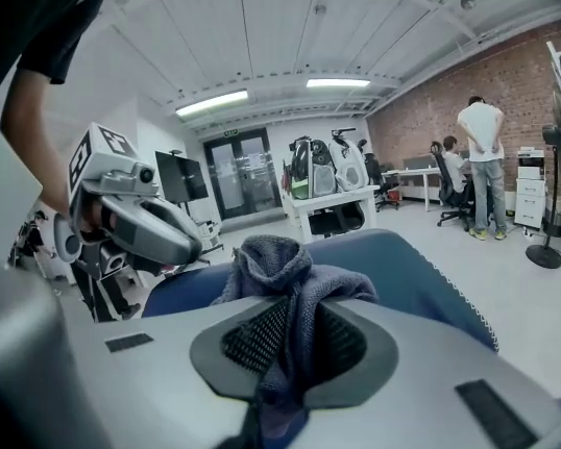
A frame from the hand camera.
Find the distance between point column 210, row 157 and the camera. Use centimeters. 435.9cm
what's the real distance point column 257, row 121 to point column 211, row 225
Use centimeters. 294.1cm
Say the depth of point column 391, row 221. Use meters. 2.333m
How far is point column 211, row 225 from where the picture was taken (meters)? 3.267m
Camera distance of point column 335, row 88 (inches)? 107.8in
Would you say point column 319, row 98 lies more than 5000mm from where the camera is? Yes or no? no
